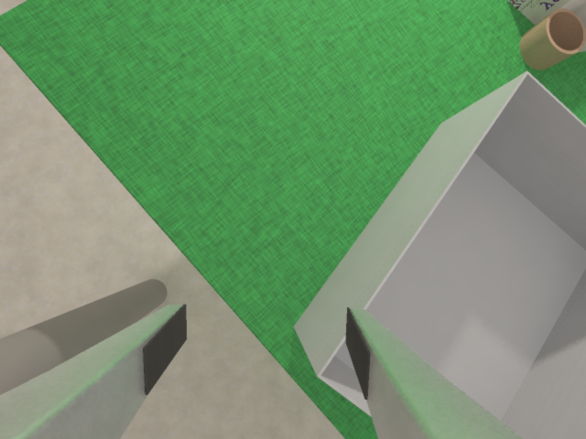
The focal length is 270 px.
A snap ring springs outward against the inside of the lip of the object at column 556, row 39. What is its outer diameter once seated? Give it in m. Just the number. 0.051
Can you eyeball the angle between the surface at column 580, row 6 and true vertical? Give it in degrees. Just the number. 0
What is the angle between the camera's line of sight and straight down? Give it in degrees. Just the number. 10
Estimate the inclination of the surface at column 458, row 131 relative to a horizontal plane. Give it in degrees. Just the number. 90
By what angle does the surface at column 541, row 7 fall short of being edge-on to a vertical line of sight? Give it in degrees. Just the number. 0
